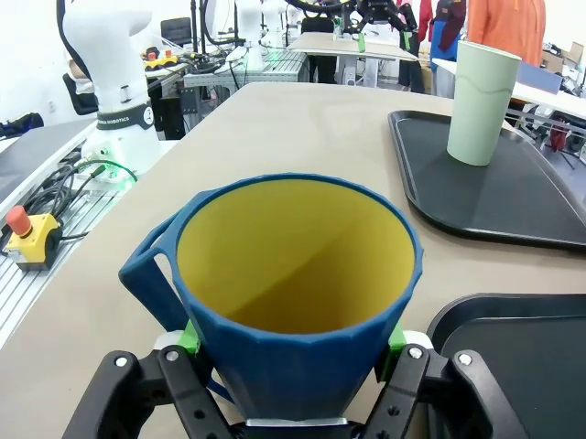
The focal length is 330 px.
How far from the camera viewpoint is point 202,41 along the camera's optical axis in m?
1.778

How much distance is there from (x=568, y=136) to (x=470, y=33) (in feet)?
6.843

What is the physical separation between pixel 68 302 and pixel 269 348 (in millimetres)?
232

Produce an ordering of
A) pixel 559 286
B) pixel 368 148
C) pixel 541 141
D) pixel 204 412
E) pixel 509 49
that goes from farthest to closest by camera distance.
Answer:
pixel 541 141, pixel 509 49, pixel 368 148, pixel 559 286, pixel 204 412

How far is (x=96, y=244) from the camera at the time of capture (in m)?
0.276

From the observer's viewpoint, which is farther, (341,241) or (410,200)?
(410,200)

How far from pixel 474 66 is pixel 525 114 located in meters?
1.250

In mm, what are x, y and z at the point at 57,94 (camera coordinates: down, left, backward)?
(-1220, 2182, -2317)

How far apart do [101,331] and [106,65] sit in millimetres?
513

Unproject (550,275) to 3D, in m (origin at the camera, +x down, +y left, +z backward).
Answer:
(0.046, -0.240, -0.240)

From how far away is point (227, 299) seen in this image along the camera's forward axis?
13.8 centimetres

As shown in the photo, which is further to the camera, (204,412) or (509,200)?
(509,200)

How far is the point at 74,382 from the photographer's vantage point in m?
0.165

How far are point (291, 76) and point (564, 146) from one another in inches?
115.82

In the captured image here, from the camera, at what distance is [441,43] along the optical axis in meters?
2.861

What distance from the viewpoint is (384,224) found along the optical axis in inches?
4.52

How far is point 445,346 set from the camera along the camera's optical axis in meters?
0.190

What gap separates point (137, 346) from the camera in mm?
194

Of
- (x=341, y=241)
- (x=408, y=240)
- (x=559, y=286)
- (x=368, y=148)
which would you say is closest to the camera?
(x=408, y=240)

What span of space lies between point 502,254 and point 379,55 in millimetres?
1358

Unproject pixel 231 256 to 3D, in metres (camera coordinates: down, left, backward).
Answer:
(0.012, 0.025, -0.131)

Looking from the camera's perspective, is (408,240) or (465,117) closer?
(408,240)

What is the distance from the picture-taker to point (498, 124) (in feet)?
1.174
